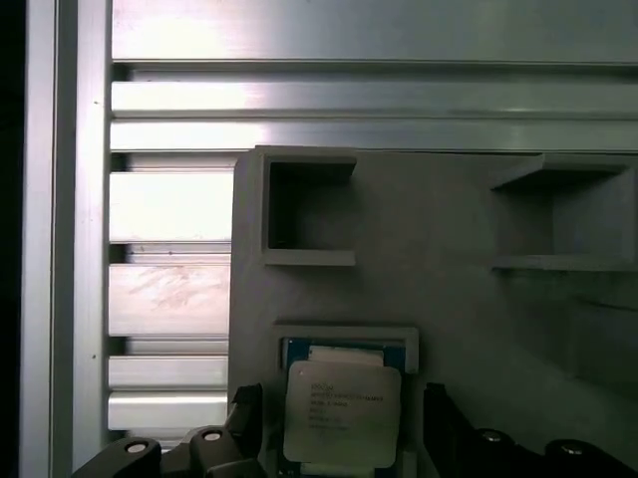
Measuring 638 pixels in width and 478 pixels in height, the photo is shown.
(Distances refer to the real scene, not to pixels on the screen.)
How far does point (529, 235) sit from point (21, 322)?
221 mm

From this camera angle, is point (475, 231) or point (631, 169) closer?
point (631, 169)

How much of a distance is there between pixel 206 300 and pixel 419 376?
9.5cm

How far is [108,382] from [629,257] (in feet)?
0.674

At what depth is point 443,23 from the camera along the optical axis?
175mm

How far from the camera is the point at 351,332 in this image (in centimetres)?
15.5

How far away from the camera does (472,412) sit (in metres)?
0.165

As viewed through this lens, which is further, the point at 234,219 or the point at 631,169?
the point at 234,219

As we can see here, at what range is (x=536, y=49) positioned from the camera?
175 millimetres

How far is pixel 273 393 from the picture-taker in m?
0.160

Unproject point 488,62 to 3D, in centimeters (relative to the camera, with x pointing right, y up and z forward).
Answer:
(7.7, 8.1, 17.5)

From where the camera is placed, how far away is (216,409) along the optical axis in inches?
6.67

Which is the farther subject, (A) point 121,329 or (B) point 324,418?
(A) point 121,329

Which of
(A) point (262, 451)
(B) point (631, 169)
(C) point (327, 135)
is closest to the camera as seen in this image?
(B) point (631, 169)

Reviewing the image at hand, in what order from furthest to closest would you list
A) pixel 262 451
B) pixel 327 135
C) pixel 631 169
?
pixel 327 135 → pixel 262 451 → pixel 631 169

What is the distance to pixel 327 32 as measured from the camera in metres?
0.174

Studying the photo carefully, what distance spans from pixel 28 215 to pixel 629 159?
232 millimetres

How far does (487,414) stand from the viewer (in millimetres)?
165

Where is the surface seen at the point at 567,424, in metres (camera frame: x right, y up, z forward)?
(0.106, -0.077, 0.165)

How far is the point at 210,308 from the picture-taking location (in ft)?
0.560

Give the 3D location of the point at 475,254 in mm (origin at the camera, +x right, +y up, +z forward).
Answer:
(66, -5, 166)

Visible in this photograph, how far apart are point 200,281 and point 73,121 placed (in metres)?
0.090

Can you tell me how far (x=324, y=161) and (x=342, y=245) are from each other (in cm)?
4.7
